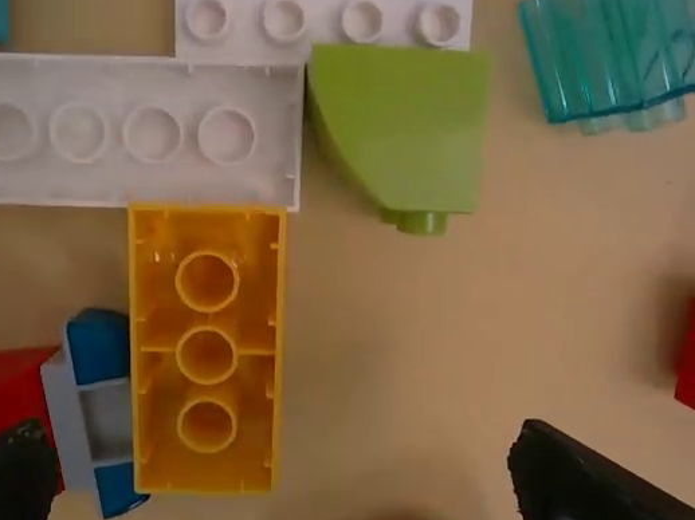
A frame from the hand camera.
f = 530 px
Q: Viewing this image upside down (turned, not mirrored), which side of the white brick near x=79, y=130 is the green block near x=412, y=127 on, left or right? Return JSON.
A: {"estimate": "left"}
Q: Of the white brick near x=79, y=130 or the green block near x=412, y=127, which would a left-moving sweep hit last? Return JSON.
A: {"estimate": "the white brick"}
